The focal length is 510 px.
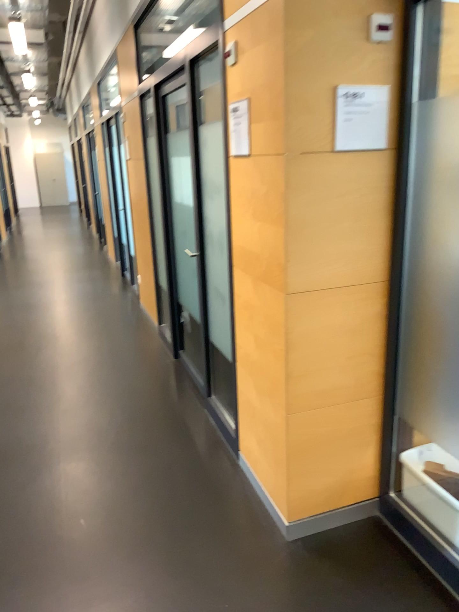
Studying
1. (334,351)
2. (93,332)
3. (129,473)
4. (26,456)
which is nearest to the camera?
(334,351)

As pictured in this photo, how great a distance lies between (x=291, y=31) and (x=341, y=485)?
178cm

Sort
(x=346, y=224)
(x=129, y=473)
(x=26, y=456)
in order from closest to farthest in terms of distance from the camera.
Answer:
(x=346, y=224) → (x=129, y=473) → (x=26, y=456)

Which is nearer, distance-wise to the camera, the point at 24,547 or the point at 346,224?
the point at 346,224

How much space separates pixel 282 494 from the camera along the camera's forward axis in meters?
2.21

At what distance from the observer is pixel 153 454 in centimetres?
278

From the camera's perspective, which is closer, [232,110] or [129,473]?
[232,110]

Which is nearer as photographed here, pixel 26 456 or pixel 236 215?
pixel 236 215

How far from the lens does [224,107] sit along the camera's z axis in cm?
227

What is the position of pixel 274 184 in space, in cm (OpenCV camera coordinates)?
(17, -42, 187)

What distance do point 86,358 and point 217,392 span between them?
1.39 metres

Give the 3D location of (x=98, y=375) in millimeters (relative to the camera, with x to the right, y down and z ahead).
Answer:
(-976, 569, 3797)

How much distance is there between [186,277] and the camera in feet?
12.1

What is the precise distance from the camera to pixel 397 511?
217 cm

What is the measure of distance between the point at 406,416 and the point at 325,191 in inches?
42.9

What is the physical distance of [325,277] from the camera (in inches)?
74.3

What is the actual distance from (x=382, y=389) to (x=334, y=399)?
0.75 ft

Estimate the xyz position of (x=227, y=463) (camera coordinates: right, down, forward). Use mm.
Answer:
(-7, 864, 2666)

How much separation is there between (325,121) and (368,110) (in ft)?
0.55

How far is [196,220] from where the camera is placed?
10.3 feet

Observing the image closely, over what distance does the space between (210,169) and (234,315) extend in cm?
84

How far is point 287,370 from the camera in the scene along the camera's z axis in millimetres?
2025

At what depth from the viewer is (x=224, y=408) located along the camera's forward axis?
3.11 metres
